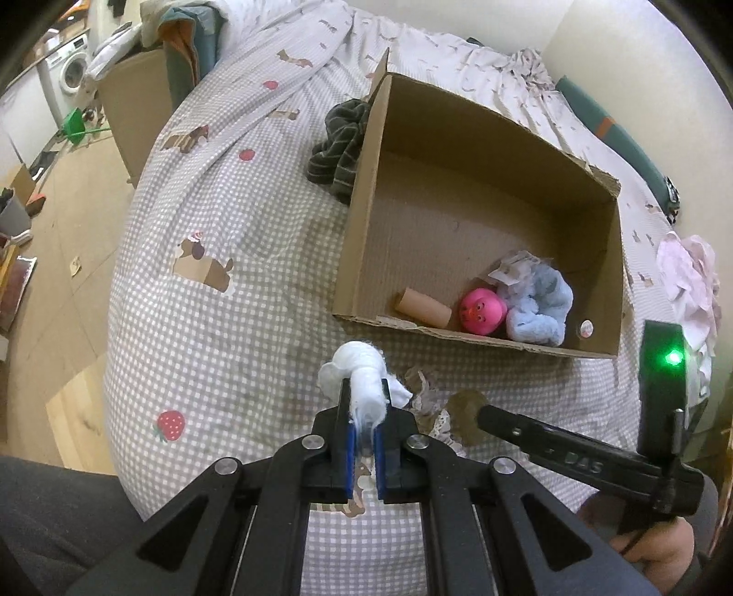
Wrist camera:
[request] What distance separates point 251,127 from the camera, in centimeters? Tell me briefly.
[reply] From the lens, point 251,127 is about 30.4 centimeters away.
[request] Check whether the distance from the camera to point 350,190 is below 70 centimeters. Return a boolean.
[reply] True
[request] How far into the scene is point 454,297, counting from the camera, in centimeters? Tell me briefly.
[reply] The distance from the camera to point 454,297 is 26.3 centimeters.
